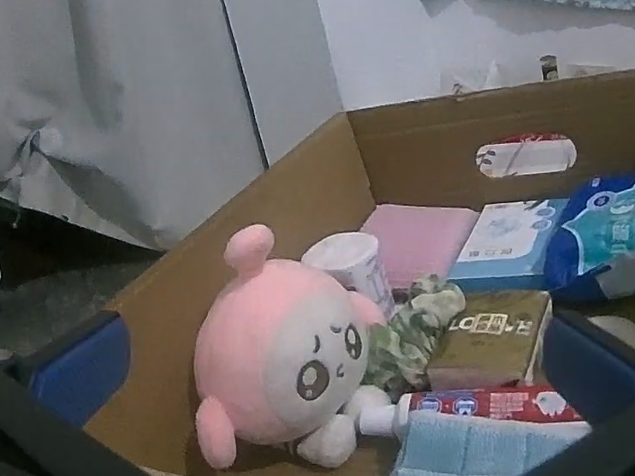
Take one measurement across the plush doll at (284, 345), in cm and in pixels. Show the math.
Actual span: about 9.9 cm
Edges: (195, 347), (368, 345)
Span in pixels = sqrt((368 - 195)^2 + (347 - 345)^2) = 173 px
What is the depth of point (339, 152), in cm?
53.2
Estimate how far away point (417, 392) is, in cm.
34.7
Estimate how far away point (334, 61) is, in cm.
143.0
